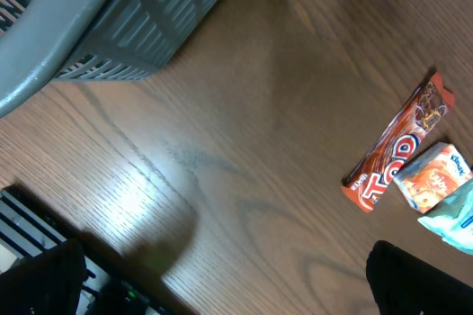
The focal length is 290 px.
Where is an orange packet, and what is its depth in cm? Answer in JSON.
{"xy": [437, 172], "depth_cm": 33.3}
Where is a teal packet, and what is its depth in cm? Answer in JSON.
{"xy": [459, 220], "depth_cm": 33.6}
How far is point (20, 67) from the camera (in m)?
0.11
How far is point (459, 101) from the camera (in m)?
0.36
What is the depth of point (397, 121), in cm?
35.4
